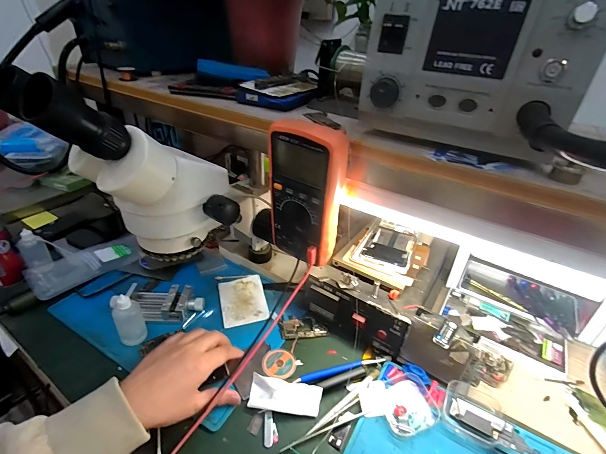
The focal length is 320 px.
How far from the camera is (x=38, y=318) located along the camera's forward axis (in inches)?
19.85

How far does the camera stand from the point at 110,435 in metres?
0.30

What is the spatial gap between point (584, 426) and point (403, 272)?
0.28 m

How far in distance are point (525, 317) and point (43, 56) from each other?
1.05 metres

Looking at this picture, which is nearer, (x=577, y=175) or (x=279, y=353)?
(x=577, y=175)

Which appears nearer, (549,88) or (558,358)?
(549,88)

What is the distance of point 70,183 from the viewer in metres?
0.78

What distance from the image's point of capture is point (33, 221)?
73.5 cm

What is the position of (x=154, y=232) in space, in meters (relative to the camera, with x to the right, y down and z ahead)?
(-0.174, 0.007, 0.374)

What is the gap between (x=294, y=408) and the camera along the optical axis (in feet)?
1.28

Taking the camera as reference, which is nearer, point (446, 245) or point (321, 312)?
point (321, 312)

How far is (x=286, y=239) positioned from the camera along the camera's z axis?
0.43m

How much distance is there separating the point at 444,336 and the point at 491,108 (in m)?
0.26

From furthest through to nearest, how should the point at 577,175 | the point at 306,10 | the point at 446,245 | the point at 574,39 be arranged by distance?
the point at 306,10 > the point at 446,245 > the point at 577,175 > the point at 574,39

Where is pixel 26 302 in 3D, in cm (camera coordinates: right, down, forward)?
(-43.2, 11.8, 50.1)

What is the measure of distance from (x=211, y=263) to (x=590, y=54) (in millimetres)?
579

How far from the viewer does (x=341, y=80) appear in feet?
1.41

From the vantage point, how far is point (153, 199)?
335mm

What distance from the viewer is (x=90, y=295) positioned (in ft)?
1.76

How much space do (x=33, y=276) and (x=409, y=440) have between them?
623mm

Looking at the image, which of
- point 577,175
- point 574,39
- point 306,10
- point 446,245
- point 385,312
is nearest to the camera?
point 574,39

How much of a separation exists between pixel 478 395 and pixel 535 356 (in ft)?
0.42

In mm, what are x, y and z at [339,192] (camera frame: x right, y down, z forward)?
(42, -41, 375)
